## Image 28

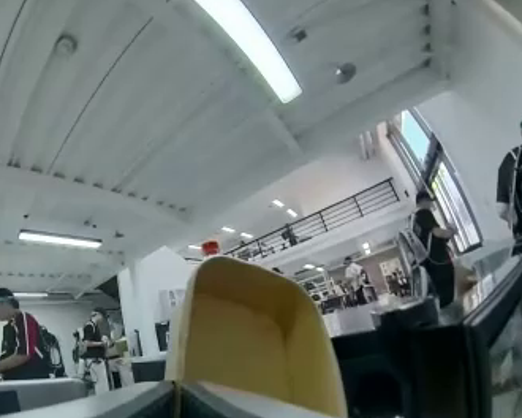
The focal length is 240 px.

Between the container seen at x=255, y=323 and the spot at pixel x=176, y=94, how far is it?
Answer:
7.0 feet
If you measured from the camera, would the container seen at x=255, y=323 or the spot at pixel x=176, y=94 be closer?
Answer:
The container seen at x=255, y=323
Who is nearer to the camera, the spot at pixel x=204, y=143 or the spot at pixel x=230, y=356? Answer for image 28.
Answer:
The spot at pixel x=230, y=356
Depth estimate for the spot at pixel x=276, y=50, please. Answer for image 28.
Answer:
5.0 feet
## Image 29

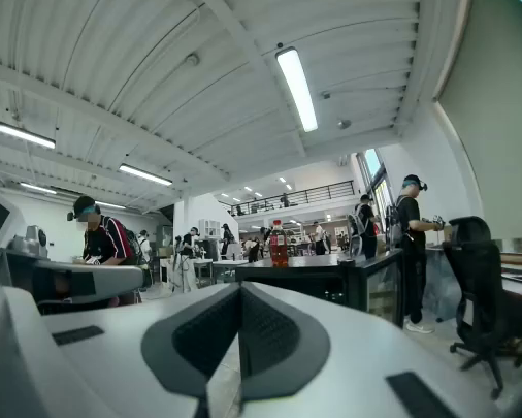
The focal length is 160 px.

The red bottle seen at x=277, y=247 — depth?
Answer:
1.8 feet
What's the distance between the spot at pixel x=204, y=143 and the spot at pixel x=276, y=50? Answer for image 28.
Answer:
4.3 feet
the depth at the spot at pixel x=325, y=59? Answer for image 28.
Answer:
7.1 feet
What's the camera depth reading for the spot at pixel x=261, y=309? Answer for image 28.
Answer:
0.6 feet
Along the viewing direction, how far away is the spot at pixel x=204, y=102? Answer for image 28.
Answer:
6.9 feet
